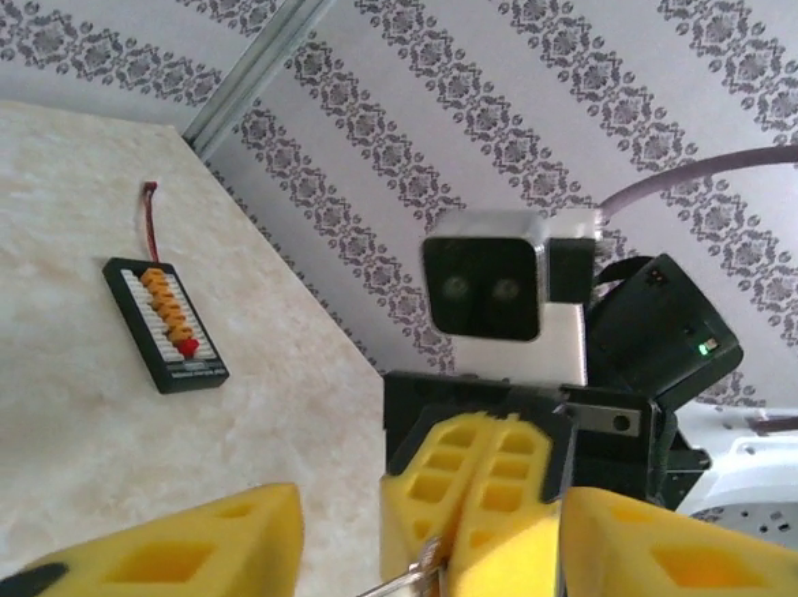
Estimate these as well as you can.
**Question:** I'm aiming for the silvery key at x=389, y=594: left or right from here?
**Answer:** left

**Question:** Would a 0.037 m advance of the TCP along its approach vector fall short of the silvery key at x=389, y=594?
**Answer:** no

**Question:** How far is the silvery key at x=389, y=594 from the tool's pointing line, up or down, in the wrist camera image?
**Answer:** down 0.051 m

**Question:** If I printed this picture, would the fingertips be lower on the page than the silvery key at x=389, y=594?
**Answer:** no

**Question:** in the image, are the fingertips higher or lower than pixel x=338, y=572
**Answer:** higher

